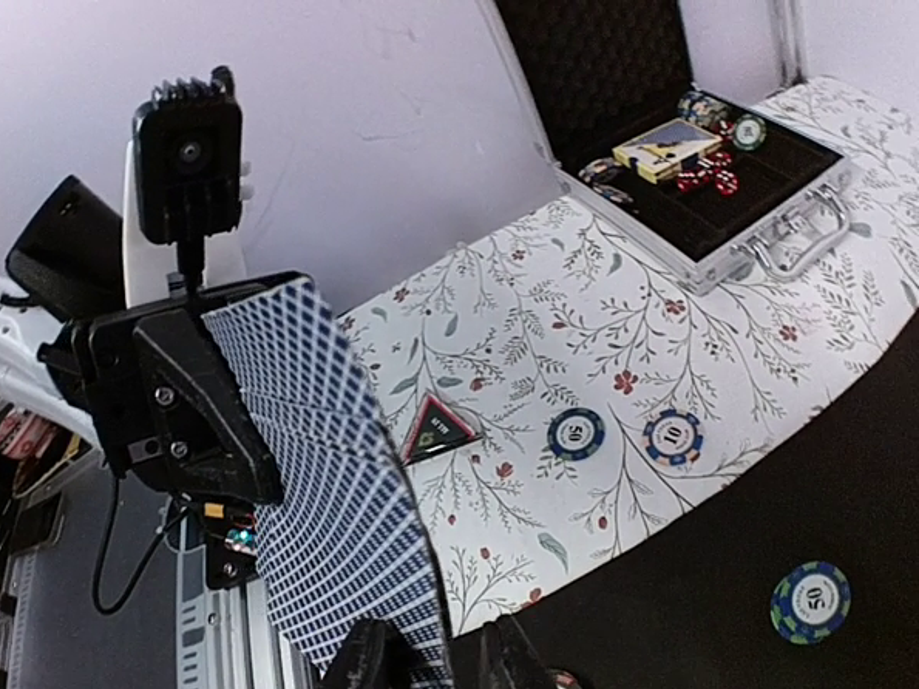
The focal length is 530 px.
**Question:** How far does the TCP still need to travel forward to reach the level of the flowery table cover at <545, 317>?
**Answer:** Around 0.334 m to go.

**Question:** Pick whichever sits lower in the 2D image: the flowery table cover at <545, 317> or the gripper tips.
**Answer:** The gripper tips are lower in the 2D image.

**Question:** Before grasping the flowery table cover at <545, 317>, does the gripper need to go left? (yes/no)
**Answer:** no

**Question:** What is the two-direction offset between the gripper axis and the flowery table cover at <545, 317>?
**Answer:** Go 0.096 m to the right and 0.054 m down.

